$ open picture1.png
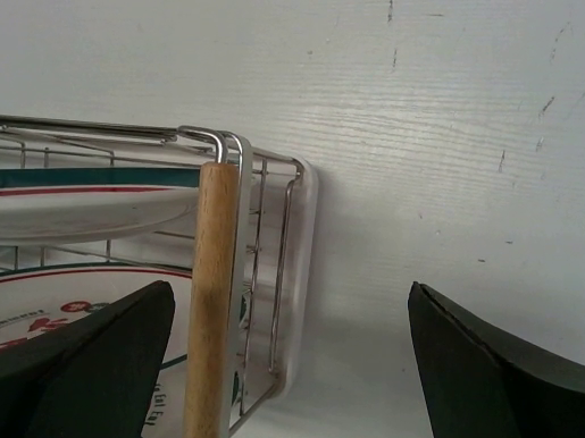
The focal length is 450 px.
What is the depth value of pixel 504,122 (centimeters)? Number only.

29.7

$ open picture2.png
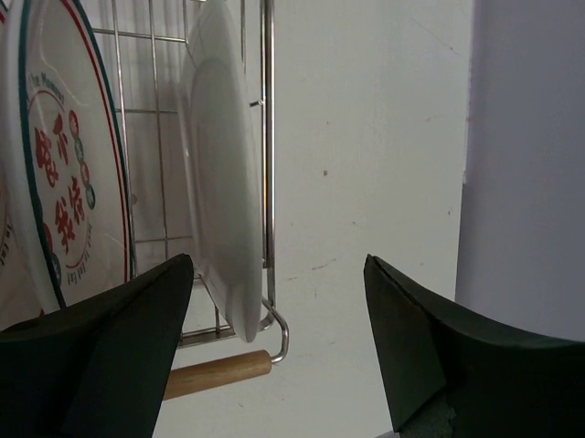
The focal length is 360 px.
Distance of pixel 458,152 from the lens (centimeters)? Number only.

48.4

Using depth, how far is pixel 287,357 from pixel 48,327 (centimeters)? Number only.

38.7

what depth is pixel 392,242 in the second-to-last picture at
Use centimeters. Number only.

32.3

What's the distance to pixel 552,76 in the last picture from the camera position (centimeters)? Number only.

39.5

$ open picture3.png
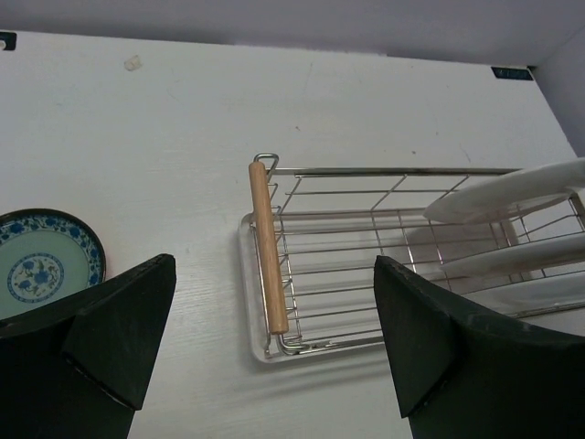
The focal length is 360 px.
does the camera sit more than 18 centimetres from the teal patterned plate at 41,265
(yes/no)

yes

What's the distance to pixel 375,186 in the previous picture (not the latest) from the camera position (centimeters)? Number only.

43.9

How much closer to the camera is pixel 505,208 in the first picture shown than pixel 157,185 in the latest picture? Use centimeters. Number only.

17.2

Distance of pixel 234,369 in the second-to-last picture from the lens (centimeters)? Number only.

19.3

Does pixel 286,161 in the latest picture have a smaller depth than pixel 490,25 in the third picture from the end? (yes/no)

no

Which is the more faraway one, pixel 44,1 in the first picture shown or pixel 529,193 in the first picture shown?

pixel 44,1 in the first picture shown

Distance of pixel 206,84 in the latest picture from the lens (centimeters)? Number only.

55.3

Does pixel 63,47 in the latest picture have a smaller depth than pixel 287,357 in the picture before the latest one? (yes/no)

no

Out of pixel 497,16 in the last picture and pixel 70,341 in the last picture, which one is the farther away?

pixel 497,16 in the last picture

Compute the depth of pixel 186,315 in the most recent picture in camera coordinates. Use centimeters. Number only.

41.7

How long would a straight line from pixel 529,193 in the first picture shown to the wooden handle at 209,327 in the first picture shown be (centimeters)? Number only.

23.4

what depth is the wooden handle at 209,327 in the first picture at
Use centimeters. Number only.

17.2

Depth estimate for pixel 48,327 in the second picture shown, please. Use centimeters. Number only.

7.4

